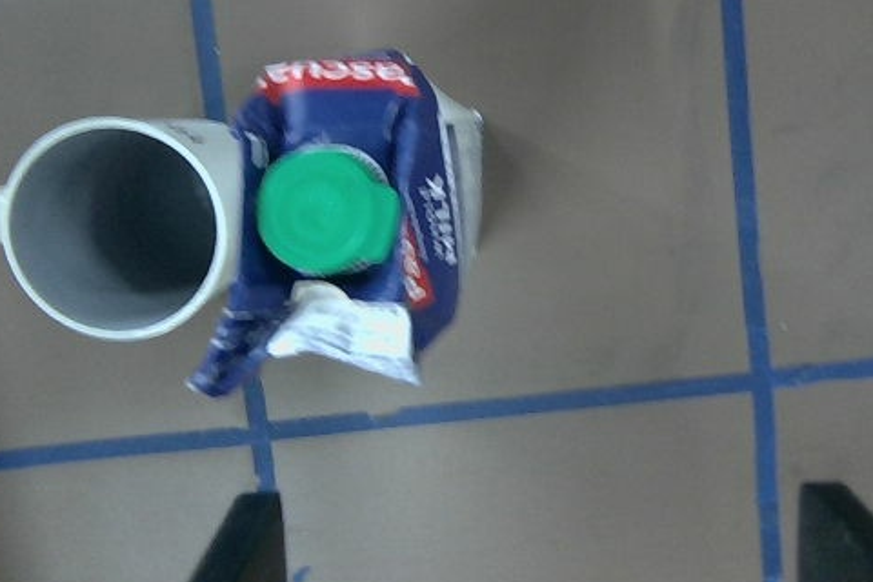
Can you tell me how I should move the hand, sideways, vertically and forward or back, to get to the cup? Answer: 17.5 centimeters to the left, 2.6 centimeters up and 22.8 centimeters forward.
